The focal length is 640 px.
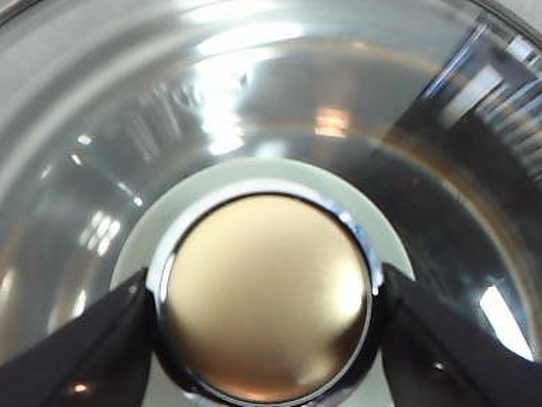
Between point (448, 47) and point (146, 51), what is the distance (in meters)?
0.083

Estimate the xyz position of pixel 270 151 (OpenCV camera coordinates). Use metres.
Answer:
(0.000, -0.015, 0.185)

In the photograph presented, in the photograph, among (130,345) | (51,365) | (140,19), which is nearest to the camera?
(51,365)

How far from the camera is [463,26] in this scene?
6.71 inches

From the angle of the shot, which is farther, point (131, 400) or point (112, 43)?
point (112, 43)

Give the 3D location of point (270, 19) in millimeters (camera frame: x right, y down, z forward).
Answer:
(0, -51, 174)

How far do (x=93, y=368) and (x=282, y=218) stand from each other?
40 millimetres

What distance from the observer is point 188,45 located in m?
0.176

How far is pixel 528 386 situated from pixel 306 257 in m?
0.042

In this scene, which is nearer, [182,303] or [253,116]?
[182,303]

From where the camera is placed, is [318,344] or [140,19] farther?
[140,19]

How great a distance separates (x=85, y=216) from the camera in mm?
187

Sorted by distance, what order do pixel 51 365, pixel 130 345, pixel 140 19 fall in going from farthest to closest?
pixel 140 19 → pixel 130 345 → pixel 51 365

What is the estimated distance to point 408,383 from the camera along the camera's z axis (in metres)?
0.114

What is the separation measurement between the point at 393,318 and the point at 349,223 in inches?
0.76

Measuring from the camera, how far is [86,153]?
0.182m

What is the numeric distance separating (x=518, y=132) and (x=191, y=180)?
0.093 meters

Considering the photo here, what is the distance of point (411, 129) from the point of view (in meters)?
0.181

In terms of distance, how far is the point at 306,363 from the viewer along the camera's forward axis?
11.1cm

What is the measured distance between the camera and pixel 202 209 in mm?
116

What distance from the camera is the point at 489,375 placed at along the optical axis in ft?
0.290

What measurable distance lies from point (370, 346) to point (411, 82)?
8.9 cm

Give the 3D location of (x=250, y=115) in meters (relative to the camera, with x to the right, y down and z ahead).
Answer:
(-0.006, -0.026, 0.184)
